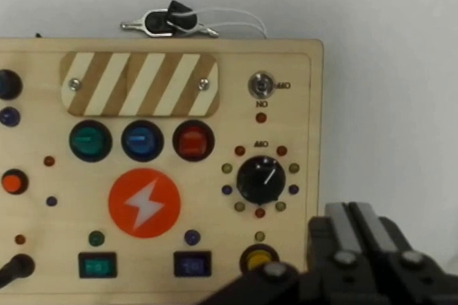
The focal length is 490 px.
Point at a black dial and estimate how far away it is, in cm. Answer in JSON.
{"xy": [261, 179], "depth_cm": 25.9}
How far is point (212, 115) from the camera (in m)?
0.265
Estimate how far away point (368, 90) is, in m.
0.289
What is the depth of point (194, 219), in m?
0.275
